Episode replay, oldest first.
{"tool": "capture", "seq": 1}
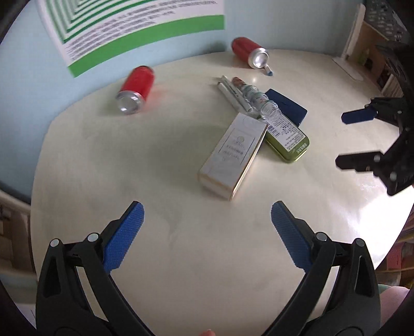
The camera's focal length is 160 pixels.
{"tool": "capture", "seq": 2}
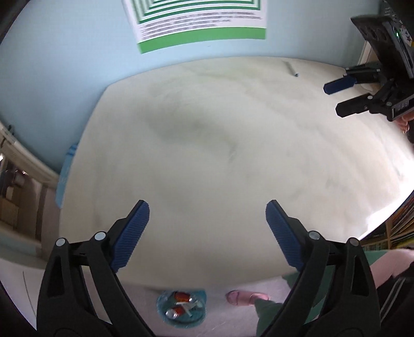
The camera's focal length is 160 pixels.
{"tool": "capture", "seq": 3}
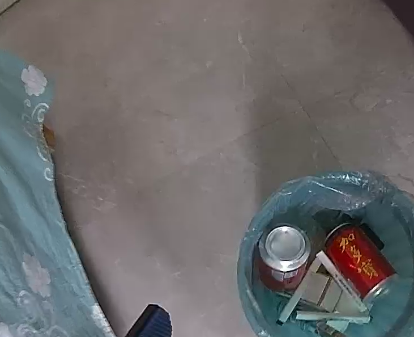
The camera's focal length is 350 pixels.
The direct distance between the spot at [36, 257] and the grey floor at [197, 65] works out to 566 millimetres.
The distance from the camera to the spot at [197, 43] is 867 millimetres.
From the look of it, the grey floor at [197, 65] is 842 millimetres from the camera.
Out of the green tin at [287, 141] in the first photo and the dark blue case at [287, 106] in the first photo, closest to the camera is the green tin.
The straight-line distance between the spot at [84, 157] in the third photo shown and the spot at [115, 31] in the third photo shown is 382 millimetres.
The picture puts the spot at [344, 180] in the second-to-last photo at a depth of 284 millimetres.
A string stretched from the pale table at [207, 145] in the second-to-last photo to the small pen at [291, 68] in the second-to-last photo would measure 511 millimetres.
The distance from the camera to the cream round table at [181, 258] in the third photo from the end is 184 millimetres.
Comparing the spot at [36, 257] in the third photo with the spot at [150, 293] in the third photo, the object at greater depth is the spot at [150, 293] in the third photo.
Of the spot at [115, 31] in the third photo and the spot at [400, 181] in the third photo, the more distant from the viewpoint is the spot at [115, 31] in the third photo.
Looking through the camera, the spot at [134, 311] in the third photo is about 680 millimetres away.
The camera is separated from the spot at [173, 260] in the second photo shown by 242 millimetres.
